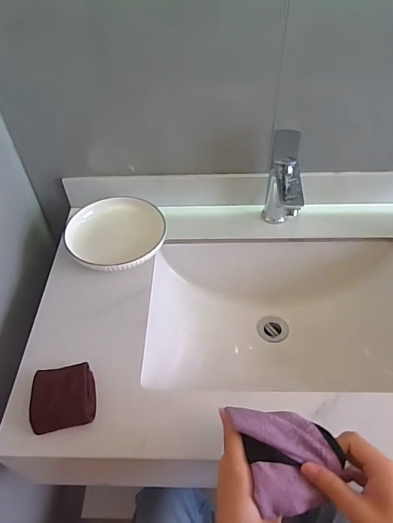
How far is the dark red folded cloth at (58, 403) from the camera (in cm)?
52.2
